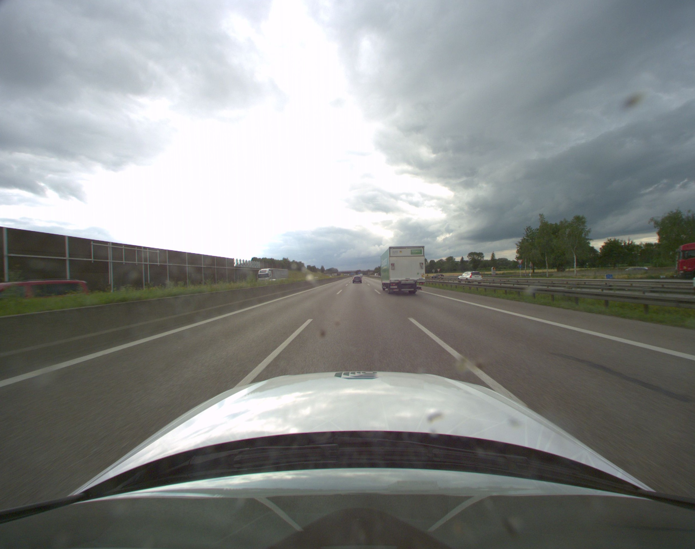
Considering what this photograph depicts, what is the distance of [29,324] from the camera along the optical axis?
15.8ft

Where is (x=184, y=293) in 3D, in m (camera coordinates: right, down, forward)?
(-6.15, 0.74, 9.53)

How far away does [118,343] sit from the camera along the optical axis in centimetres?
609

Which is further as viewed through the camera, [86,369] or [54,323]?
[54,323]

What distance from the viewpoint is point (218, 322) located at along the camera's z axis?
885 cm

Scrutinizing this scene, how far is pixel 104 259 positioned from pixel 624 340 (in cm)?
4635

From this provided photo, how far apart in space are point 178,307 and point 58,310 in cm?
345

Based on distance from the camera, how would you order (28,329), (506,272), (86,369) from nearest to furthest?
(86,369) → (28,329) → (506,272)

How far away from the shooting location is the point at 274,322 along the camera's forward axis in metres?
8.56

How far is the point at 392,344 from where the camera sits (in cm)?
560

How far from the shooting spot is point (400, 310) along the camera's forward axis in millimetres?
11012

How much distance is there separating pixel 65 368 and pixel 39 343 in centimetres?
115

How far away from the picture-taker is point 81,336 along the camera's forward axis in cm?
566

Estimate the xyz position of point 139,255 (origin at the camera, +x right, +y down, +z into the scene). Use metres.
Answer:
(-31.39, -2.53, 38.28)

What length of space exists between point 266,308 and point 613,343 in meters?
11.8

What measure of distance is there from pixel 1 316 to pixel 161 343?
2.45 m

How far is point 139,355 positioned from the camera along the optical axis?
17.1 feet

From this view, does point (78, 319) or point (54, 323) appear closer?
point (54, 323)

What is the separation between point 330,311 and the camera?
10931 millimetres

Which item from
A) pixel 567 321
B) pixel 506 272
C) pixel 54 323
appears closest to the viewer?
pixel 54 323

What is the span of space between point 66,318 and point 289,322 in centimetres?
507

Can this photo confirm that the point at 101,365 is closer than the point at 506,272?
Yes

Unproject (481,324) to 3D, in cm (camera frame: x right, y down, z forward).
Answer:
(379, 149, 761)
